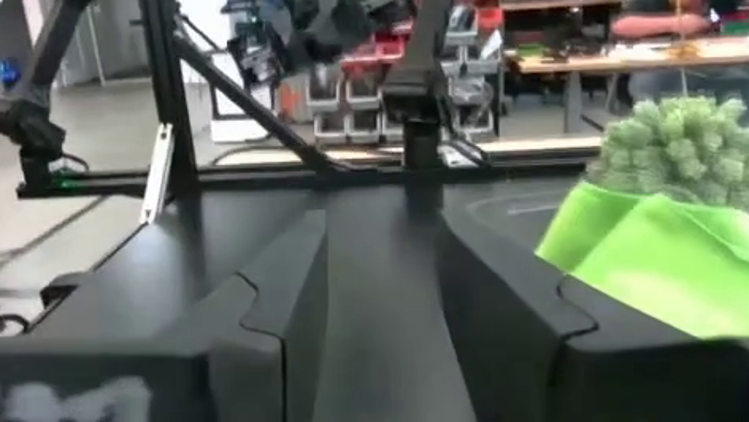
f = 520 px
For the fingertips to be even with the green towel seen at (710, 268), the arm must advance 13 cm.
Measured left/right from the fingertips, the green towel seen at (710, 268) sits 19 cm right.
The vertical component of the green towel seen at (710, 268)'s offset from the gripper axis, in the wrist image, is 10 cm down.
